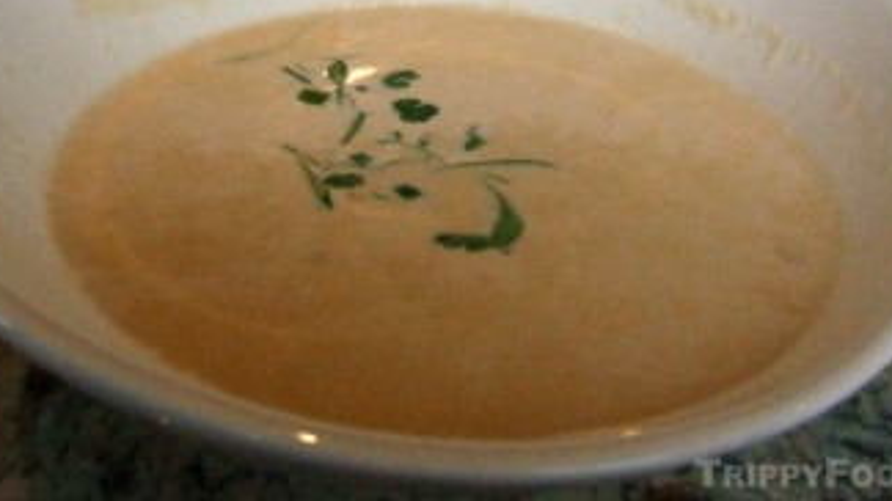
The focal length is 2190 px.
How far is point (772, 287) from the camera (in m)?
0.373
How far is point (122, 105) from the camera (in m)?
0.422
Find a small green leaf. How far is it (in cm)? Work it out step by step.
Pixel: (488, 240)
Opposite edges: (444, 246), (521, 216)
Size in the image = √((521 - 444)² + (246 - 216)²) = 83 px
Actual size ≈ 1.5 cm
Distance = focal length × actual size / size in the image = 2190 × 1.5 / 83 = 39.6 cm
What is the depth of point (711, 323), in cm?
36.6
